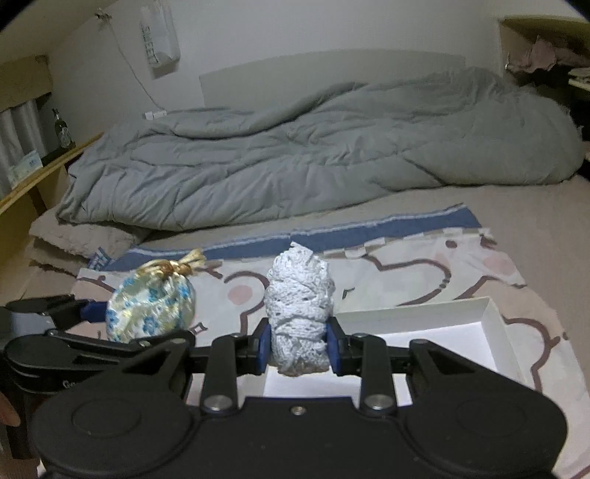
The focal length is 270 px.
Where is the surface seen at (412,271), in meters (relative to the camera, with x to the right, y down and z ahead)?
(0.185, 0.027, 0.429)

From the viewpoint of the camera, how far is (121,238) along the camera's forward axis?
659 millimetres

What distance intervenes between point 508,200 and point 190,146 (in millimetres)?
950

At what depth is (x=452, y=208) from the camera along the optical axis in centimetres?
55.2

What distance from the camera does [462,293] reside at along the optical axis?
364mm

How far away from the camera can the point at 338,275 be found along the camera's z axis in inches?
18.10

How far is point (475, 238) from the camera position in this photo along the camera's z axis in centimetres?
44.0

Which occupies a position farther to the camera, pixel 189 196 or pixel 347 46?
pixel 347 46

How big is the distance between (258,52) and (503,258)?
1.08 m

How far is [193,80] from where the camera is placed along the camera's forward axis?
0.92 meters

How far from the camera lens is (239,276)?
0.49m

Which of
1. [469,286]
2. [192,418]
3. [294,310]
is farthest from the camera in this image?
[469,286]

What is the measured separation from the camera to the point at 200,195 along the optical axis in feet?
2.18

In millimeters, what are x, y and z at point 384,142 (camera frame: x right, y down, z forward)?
(214, -294, 642)

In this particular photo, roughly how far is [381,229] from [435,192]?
23.5 cm

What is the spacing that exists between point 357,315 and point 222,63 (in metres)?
1.09

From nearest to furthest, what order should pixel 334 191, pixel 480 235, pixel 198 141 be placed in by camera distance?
pixel 480 235 → pixel 334 191 → pixel 198 141

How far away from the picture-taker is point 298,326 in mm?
125

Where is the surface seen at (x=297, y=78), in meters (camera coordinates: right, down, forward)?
(-0.015, -0.708, 0.930)

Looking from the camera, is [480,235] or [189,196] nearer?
[480,235]

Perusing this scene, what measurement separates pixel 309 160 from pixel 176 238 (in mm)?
413

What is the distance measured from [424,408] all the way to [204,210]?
685 millimetres

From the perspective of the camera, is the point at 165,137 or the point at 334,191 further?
the point at 165,137
